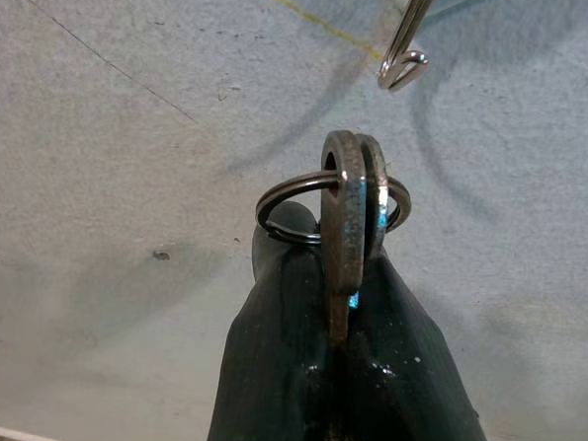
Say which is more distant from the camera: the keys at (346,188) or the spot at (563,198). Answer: The spot at (563,198) sits farther back.
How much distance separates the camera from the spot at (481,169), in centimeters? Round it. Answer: I'd say 13 cm.
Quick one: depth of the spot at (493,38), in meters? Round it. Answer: It's 0.10 m away.
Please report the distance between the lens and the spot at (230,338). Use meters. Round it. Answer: I'd estimate 0.07 m.
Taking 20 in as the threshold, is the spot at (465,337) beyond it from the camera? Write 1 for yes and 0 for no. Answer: 0
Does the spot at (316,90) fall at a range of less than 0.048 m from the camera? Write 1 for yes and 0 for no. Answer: 0
